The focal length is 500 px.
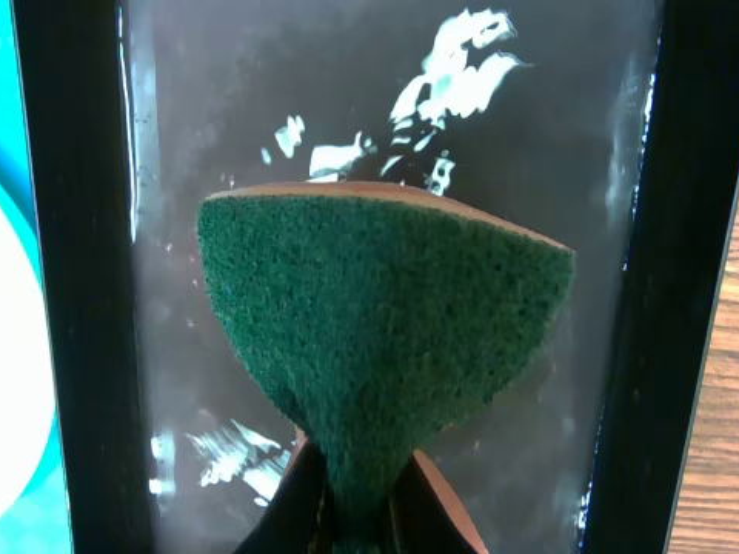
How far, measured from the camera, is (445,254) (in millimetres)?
73

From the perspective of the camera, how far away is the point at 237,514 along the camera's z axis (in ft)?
0.659

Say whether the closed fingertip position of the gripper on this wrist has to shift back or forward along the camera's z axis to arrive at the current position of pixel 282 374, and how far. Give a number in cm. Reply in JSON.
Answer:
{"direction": "back", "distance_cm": 1.8}

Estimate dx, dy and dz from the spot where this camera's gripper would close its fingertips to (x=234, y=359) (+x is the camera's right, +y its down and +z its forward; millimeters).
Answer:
(-47, -4, 91)

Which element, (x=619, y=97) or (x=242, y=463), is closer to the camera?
(x=619, y=97)

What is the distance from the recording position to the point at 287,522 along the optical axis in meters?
0.061

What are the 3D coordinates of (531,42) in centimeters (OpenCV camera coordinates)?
(5.1, -7.3, 15.6)

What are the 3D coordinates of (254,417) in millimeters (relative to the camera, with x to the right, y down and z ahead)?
(-44, 54, 191)

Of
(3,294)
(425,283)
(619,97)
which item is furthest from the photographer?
(3,294)

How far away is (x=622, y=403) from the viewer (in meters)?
0.171

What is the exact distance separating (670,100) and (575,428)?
11.4 cm

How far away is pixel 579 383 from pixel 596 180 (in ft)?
0.234

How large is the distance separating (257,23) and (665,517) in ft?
0.643

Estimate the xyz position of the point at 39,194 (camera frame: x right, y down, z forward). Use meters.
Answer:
(-0.092, -0.023, 0.136)

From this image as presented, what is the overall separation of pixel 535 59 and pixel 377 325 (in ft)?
0.411

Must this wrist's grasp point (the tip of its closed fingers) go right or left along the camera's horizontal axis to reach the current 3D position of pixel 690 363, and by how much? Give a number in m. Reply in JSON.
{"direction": "right", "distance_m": 0.092}

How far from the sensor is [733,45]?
126 mm

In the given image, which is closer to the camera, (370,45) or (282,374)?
(282,374)

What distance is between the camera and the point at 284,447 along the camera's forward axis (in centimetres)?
19.3

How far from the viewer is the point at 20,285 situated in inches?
7.01

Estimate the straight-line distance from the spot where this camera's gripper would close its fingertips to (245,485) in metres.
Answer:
0.123

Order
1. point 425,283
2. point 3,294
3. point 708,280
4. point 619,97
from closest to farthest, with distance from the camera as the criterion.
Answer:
point 425,283 → point 708,280 → point 619,97 → point 3,294

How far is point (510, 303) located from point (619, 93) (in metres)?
0.118

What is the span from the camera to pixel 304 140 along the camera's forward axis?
0.167m

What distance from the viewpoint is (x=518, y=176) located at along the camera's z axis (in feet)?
0.544

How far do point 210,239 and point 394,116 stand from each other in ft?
0.331

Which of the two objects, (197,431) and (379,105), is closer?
(379,105)
